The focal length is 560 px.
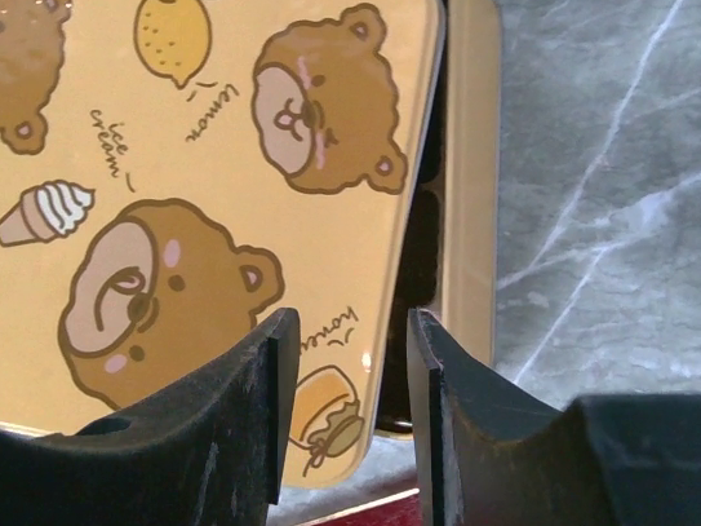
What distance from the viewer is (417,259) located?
19.0 centimetres

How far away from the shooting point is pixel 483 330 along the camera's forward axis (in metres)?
0.223

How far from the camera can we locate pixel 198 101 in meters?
0.188

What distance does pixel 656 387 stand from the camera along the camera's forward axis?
0.690 feet

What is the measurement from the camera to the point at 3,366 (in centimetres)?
20.4

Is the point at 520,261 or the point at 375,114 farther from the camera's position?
the point at 520,261

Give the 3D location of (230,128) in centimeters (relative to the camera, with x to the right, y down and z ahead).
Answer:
(-4.0, -4.4, 18.6)

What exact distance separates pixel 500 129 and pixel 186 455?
0.652 ft

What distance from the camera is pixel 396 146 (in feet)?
0.577

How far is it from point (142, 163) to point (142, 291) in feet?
0.144

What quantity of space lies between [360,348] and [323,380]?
0.056 ft

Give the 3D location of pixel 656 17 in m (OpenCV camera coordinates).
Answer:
(0.115, -0.092, 0.202)

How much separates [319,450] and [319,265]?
0.203 feet

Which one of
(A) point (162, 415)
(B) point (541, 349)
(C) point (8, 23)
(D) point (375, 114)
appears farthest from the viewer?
(B) point (541, 349)

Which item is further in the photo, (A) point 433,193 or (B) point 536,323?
(B) point 536,323

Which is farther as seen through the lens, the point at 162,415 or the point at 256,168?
the point at 256,168

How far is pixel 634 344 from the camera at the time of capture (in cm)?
21.3

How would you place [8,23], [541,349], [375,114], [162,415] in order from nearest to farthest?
[162,415]
[375,114]
[8,23]
[541,349]

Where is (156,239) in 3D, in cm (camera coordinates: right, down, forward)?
(-6.6, -0.8, 19.5)

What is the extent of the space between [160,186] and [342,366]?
3.42 inches

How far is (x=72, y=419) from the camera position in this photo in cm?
20.3

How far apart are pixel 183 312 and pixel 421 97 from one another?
0.351 ft

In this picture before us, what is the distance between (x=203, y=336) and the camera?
0.195 m
